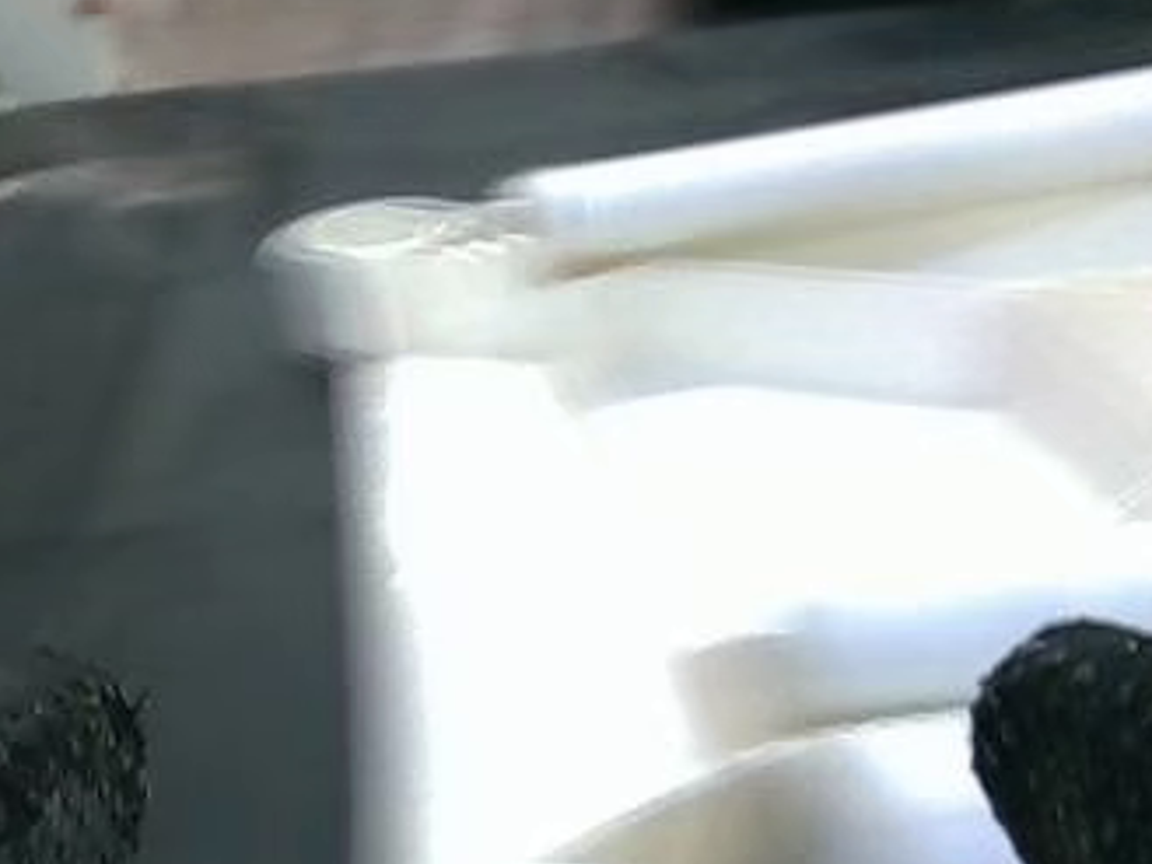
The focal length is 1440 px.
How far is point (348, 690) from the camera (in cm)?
28.9
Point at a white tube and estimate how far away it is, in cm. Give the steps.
Location: (870, 169)
Endpoints: (1044, 89), (1061, 185)
Size in the image = √((1061 − 1044)² + (185 − 89)²) = 97 px
True size ≈ 3.1 cm
Depth = focal length × true size / size in the image = 1440 × 3.1 / 97 = 46.0 cm
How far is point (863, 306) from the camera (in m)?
0.396
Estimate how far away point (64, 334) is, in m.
0.483
